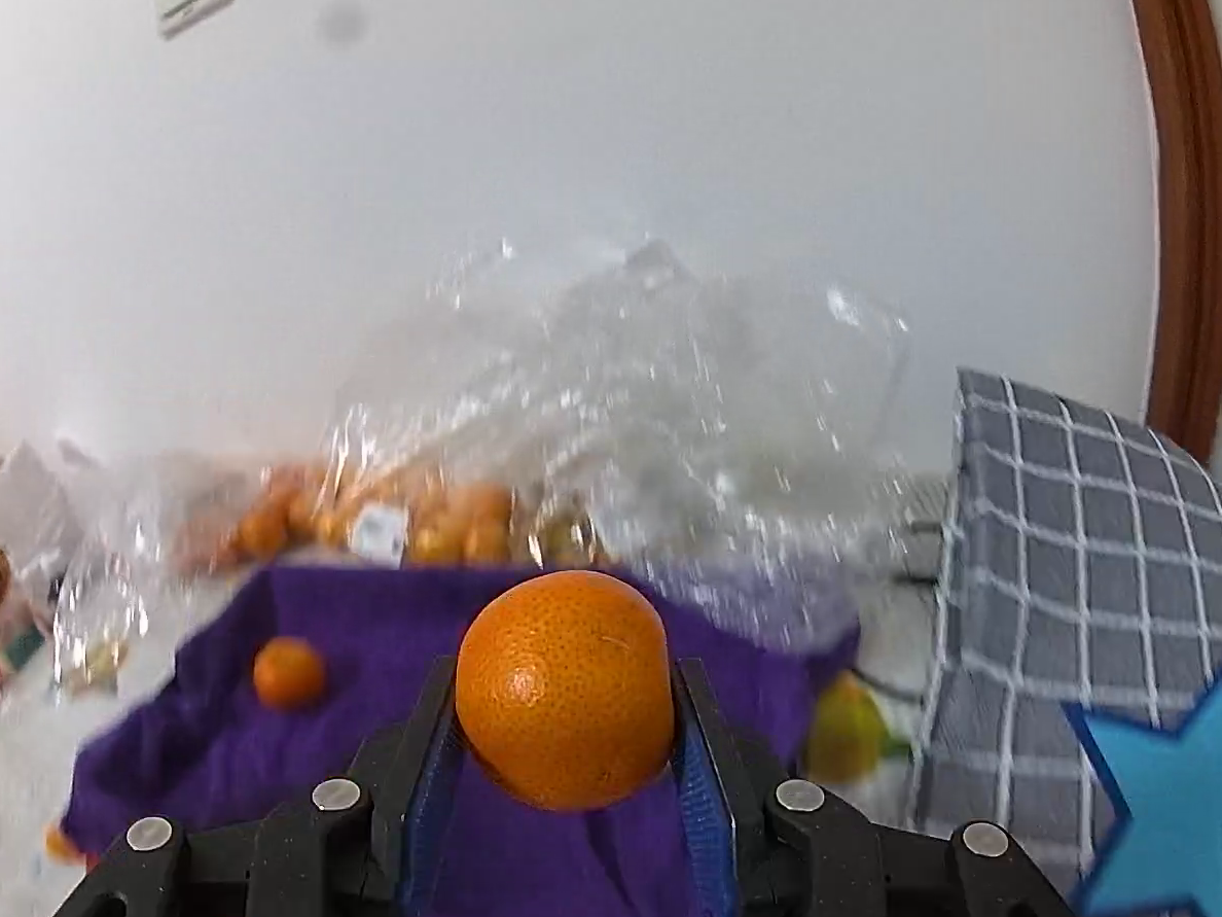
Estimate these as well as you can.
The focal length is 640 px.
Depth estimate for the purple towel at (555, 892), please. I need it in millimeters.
about 212 mm

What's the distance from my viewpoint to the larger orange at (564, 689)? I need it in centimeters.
about 9.5 cm

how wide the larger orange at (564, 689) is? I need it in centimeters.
about 3.7 cm

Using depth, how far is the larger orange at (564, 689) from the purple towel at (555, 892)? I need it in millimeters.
about 166 mm

